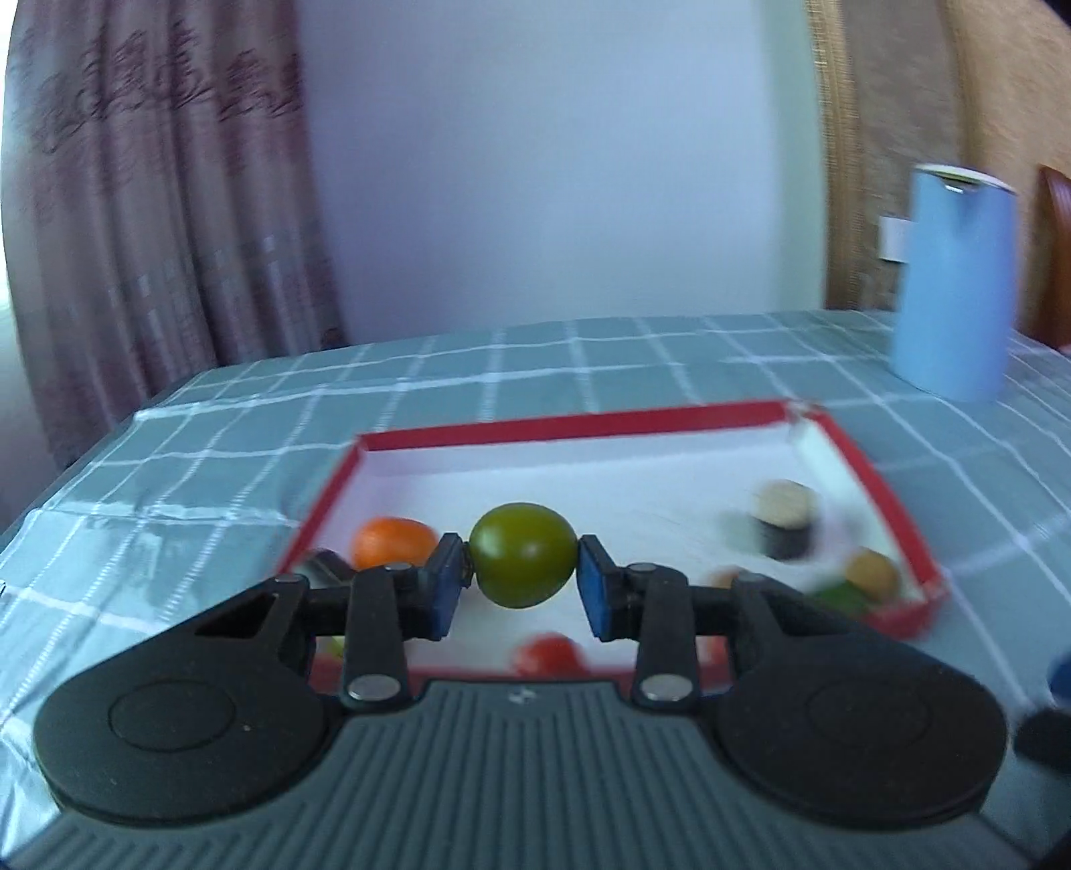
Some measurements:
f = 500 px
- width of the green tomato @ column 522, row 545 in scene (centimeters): 3.0
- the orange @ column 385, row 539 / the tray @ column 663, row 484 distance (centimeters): 16.9
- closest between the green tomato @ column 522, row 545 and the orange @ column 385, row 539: green tomato
